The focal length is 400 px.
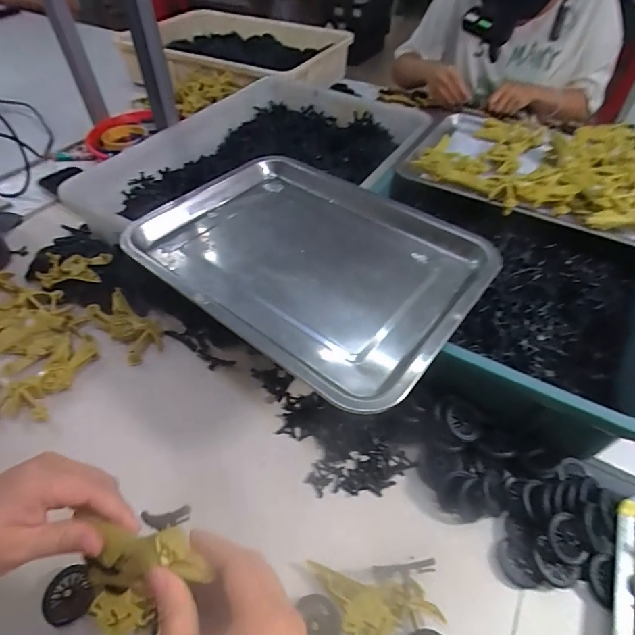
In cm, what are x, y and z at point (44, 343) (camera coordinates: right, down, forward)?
(-31.9, 3.0, 46.8)

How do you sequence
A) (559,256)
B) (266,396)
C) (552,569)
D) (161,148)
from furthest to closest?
1. (161,148)
2. (559,256)
3. (266,396)
4. (552,569)

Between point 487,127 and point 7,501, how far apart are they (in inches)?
28.57

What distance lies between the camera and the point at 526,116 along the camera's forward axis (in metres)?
0.929

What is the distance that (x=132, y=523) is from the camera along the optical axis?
0.834ft

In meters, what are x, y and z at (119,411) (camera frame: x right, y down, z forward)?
(-0.218, 0.104, 0.441)

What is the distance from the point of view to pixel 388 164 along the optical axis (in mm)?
578

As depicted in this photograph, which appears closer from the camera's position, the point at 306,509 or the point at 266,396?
the point at 306,509

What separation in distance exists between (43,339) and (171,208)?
215 millimetres

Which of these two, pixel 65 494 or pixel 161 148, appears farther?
pixel 161 148

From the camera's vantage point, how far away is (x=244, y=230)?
1.559ft

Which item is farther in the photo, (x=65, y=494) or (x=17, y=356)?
(x=17, y=356)

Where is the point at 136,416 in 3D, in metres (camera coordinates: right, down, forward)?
(-0.199, 0.108, 0.438)

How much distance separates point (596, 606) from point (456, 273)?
30.1 cm

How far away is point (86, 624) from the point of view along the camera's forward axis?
1.003 ft

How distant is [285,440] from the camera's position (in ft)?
1.338

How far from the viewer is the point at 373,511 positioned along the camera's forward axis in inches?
14.21

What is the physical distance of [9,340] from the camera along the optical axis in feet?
1.526

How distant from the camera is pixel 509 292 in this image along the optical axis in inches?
19.27

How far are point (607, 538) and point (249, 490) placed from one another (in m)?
0.314

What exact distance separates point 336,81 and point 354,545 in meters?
1.052

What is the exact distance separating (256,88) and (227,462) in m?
0.687

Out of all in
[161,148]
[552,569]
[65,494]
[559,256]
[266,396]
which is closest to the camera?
[65,494]
